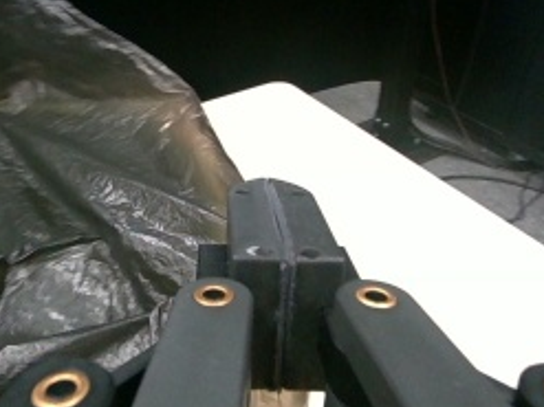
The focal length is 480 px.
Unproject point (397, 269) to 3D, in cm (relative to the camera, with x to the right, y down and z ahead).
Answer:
(10.0, 5.3, 40.6)

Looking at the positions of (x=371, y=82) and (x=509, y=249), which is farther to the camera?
(x=371, y=82)

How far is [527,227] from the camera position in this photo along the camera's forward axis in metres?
1.489

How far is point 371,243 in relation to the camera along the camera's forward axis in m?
0.429

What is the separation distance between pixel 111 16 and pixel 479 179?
1.260 metres

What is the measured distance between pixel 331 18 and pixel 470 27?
1.358 feet

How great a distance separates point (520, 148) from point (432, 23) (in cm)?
49.2

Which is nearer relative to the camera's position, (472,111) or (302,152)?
(302,152)

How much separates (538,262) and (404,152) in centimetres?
142.2

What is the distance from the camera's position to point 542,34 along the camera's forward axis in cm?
138.9

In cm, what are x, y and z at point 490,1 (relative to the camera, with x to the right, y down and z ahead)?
(62.1, -58.4, 142.1)

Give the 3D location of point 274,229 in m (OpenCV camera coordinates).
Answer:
(0.000, 0.005, 0.088)

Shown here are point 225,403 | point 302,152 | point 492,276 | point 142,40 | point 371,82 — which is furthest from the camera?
point 371,82

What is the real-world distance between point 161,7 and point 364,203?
0.948m

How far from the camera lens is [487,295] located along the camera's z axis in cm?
38.8

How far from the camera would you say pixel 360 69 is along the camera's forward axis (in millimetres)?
1691

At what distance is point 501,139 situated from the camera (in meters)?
1.643

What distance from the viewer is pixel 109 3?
110.5 cm

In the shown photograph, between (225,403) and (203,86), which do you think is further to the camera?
(203,86)

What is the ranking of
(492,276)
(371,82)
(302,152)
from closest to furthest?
(492,276), (302,152), (371,82)

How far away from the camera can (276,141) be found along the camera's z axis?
21.84 inches

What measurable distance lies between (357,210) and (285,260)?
0.393 m

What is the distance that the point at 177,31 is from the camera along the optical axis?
1246mm
